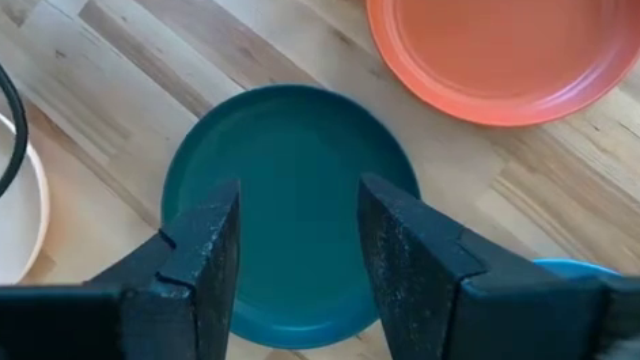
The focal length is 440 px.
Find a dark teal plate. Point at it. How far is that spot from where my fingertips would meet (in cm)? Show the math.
Where the fingertips would meet: pixel (302, 193), depth ≈ 10.9 cm
Dark teal plate: pixel (288, 137), depth ≈ 35.5 cm
Ahead = object depth - fingertip depth = 35.5 - 10.9 = 24.6 cm
Right of the fingertips ≈ 1.3 cm
Down from the fingertips ≈ -0.3 cm
Distance = sqrt(ahead^2 + right^2 + down^2) = sqrt(24.6^2 + 1.3^2 + (-0.3)^2) = 24.6 cm
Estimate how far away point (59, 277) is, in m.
0.39
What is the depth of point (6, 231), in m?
0.40
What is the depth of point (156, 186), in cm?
38.2
